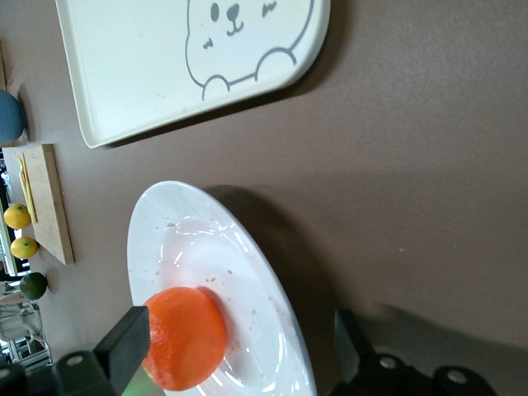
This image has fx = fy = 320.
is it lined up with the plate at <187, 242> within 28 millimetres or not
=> no
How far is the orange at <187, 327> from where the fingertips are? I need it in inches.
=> 3.5
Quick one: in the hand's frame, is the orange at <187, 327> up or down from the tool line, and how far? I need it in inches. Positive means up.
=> -1.6
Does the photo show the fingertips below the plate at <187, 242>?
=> yes
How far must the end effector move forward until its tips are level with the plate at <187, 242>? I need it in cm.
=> 11.0
